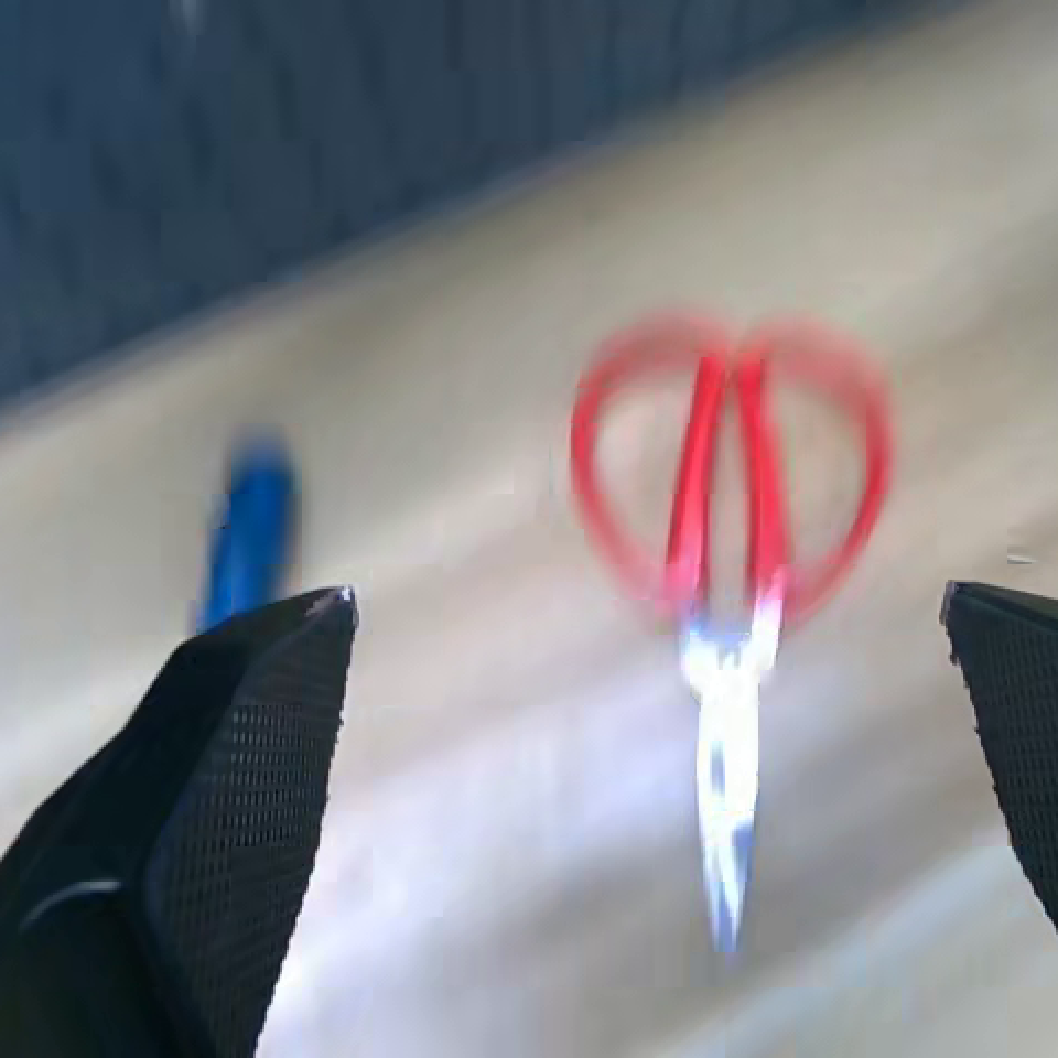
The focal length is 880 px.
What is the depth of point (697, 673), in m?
0.228
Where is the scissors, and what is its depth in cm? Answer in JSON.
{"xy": [768, 499], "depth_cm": 24.6}
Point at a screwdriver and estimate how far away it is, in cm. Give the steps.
Location: (250, 530)
Endpoints: (214, 529), (294, 543)
Apparent size = √((294 − 214)² + (543 − 529)²) = 81 px
Physical size ≈ 2.4 cm
Distance = focal length × physical size ÷ apparent size = 880 × 2.4 ÷ 81 = 26.1 cm
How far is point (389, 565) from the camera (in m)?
0.243
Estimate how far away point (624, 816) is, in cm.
21.5
